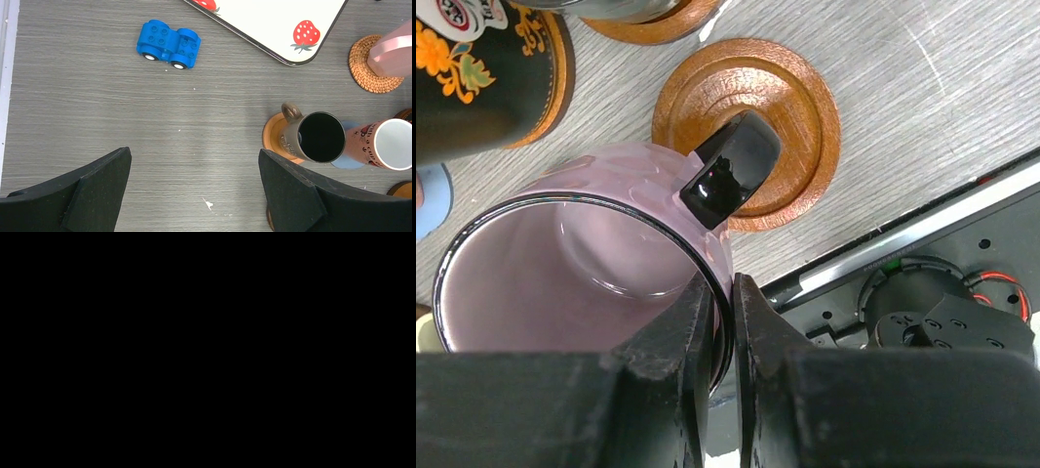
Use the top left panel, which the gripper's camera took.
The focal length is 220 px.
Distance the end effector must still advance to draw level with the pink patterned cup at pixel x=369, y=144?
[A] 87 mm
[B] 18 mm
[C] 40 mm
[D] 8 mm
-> [A] 87 mm
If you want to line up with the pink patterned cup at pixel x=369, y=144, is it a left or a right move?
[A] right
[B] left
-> [A] right
